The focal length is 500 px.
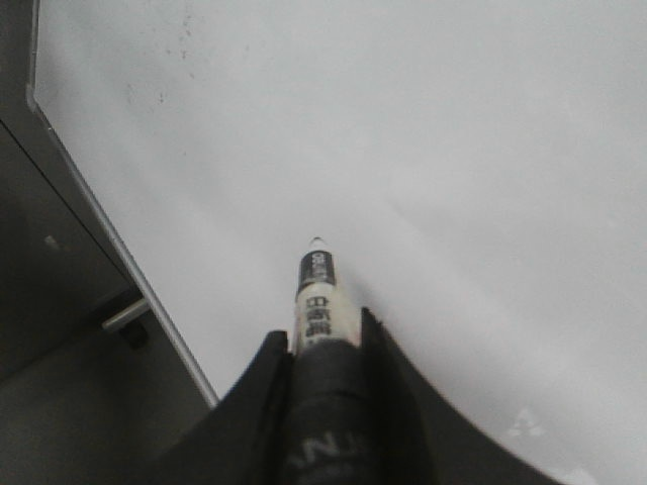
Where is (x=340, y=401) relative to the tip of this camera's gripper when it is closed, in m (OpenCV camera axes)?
(0.000, -0.004, -0.035)

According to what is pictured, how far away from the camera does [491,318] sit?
235mm

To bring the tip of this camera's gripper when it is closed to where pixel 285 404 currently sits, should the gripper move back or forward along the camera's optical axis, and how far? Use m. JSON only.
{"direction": "back", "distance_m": 0.033}

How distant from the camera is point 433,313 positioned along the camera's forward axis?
0.26 m

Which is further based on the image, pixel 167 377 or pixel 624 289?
pixel 167 377

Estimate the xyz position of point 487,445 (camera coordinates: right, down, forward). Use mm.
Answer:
(23, 29, 69)

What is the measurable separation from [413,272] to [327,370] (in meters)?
0.18

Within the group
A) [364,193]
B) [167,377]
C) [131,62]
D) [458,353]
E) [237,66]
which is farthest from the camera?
[167,377]

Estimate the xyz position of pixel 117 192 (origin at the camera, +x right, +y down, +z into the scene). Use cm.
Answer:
(-21.1, -4.0, 52.2)

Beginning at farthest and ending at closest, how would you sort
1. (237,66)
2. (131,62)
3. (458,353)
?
(131,62), (237,66), (458,353)

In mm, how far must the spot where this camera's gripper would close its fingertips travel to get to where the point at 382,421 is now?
39

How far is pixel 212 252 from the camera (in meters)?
0.41

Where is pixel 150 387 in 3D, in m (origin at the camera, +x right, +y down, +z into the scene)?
(-0.384, 0.354, 1.131)

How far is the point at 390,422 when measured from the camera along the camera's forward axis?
7.7 cm

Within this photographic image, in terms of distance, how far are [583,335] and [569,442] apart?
50 millimetres

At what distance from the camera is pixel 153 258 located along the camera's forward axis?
1.602 feet

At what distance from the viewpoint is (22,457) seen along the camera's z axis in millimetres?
1064

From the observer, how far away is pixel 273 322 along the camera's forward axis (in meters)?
0.36

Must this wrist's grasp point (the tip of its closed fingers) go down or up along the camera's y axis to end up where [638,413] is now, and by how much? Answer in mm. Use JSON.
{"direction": "down", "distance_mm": 39}

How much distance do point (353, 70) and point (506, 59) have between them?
8.9 centimetres

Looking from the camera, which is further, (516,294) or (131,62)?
(131,62)

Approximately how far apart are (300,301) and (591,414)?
0.490 feet

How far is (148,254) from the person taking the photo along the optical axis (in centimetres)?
49.5

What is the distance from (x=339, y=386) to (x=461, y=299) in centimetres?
17.2

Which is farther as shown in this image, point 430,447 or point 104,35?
point 104,35

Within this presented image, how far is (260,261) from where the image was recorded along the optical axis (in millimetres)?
361

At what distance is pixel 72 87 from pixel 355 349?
0.57 metres
